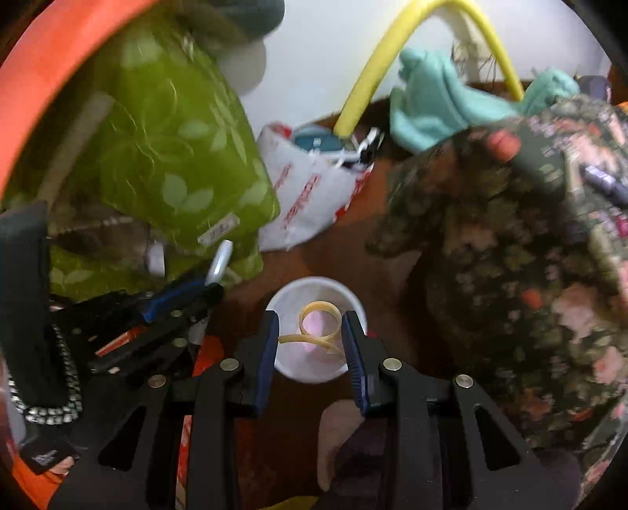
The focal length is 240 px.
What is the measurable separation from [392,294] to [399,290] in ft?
0.065

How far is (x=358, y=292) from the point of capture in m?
0.597

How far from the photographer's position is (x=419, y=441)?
0.043 metres

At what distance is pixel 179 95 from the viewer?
0.474 ft

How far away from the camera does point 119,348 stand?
0.087 meters

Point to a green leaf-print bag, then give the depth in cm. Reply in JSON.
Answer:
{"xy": [169, 157], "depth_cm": 18.1}

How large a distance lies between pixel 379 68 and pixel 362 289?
64.1cm

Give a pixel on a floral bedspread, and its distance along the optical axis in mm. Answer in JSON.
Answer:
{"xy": [510, 243], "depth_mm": 152}

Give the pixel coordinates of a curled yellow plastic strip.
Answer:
[319,322]

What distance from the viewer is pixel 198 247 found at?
0.991ft

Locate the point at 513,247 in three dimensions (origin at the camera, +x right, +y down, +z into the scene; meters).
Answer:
(0.177, -0.010, 0.151)

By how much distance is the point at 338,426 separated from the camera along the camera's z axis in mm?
432

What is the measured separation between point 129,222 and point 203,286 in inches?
6.22

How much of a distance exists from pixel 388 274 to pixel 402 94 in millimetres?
525

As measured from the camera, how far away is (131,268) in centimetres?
29.3

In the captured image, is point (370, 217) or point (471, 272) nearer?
point (471, 272)

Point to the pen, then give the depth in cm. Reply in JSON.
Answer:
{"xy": [219, 262], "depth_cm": 17.6}

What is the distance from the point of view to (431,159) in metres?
0.194

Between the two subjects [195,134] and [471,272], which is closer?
[195,134]

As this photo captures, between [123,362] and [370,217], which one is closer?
[123,362]

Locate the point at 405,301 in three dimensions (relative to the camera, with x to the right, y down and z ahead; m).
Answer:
(0.246, 0.103, 0.560)

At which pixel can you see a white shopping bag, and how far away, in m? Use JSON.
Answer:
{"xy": [306, 192], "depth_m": 0.536}
